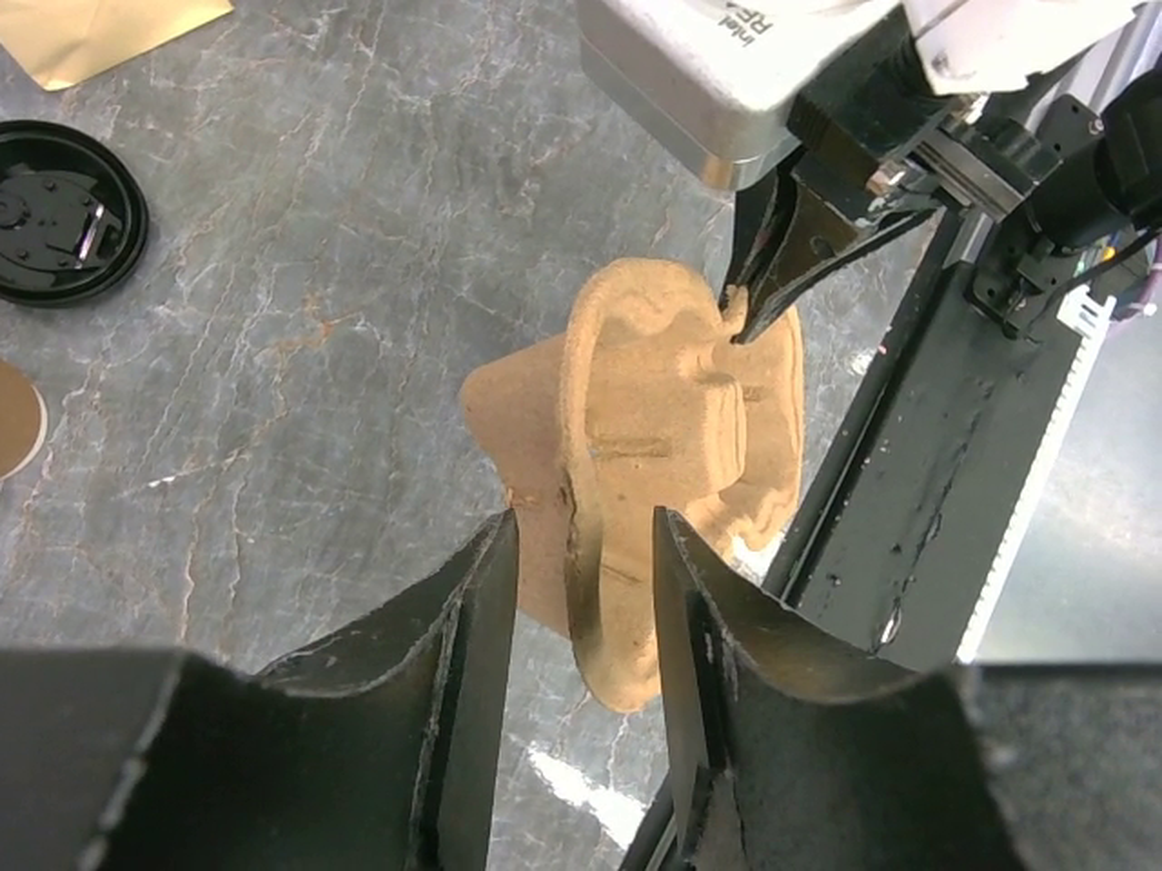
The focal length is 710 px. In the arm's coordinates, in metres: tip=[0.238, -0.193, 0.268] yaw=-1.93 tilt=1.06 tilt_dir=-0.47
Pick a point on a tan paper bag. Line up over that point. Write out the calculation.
Tan paper bag: pixel (66, 40)
Where the gripper would land: (583, 527)
Error right in the picture ≈ -0.223 m
Error up in the picture ≈ 0.250 m
Picture right, in the arm's axes = (cos(yaw), sin(yaw)) = (cos(-1.93), sin(-1.93)) = (-0.352, -0.936)
Picture up, in the arm's axes = (-sin(yaw), cos(yaw)) = (0.936, -0.352)
Move = error right × picture right + error up × picture up = -0.223 × (-0.352, -0.936) + 0.250 × (0.936, -0.352) = (0.312, 0.121) m
New position = tip + move = (0.238, -0.193) + (0.312, 0.121) = (0.550, -0.072) m
Distance to move = √(0.312² + 0.121²) = 0.335 m
Lined up already (within 0.02 m)? 0.335 ≥ 0.02, so no
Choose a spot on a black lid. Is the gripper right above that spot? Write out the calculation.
Black lid: pixel (75, 216)
Where the gripper would land: (583, 527)
Error right in the picture ≈ -0.218 m
Error up in the picture ≈ 0.164 m
Picture right, in the arm's axes = (cos(yaw), sin(yaw)) = (cos(-1.93), sin(-1.93)) = (-0.352, -0.936)
Picture up, in the arm's axes = (-sin(yaw), cos(yaw)) = (0.936, -0.352)
Move = error right × picture right + error up × picture up = -0.218 × (-0.352, -0.936) + 0.164 × (0.936, -0.352) = (0.230, 0.146) m
New position = tip + move = (0.238, -0.193) + (0.230, 0.146) = (0.468, -0.047) m
Distance to move = √(0.230² + 0.146²) = 0.272 m
Lined up (within 0.02 m)? 0.272 ≥ 0.02, so no
